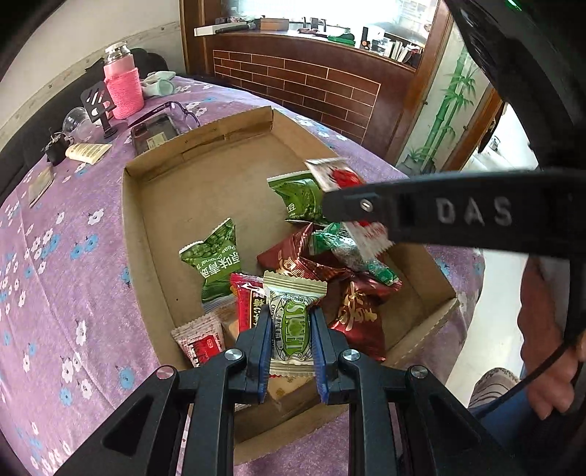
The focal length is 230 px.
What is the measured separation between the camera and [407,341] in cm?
14.3

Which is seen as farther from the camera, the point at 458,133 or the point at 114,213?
the point at 458,133

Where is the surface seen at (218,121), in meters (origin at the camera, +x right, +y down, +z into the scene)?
(-0.087, -0.159, 0.230)

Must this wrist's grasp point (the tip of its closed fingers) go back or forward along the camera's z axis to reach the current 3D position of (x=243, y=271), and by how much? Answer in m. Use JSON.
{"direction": "forward", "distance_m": 0.051}

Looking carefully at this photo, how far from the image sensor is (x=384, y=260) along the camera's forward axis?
0.632 ft

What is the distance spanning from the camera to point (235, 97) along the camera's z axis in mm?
323

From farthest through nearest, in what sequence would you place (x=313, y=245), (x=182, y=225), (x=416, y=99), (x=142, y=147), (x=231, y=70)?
(x=231, y=70) > (x=416, y=99) > (x=142, y=147) > (x=182, y=225) > (x=313, y=245)

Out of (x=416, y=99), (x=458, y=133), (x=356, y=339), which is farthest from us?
(x=458, y=133)

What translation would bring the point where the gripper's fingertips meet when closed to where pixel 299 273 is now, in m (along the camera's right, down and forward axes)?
(0.007, -0.020, 0.017)

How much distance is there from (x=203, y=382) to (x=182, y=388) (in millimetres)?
10

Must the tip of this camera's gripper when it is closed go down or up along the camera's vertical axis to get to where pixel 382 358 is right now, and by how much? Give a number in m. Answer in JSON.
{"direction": "down", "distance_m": 0.040}

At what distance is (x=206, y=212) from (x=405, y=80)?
0.786 metres

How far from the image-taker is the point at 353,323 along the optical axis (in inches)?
5.43

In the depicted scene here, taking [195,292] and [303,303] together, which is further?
[195,292]

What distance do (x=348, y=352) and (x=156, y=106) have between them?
20.61 inches

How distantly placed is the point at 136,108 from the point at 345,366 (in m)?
0.564

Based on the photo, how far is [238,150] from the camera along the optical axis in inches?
10.05

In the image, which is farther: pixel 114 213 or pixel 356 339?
pixel 114 213

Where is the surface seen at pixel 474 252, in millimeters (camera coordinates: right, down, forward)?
(224, 1, 205)

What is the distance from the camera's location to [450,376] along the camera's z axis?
16.0 cm

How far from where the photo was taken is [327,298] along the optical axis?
6.73 inches

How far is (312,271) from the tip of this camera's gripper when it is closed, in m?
0.031

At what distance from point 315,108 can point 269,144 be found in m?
0.724

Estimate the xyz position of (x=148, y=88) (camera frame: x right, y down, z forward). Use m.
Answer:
(-0.316, -0.365, 0.326)

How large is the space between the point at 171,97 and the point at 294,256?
1.552ft

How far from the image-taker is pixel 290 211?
206 millimetres

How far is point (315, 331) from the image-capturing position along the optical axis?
0.097m
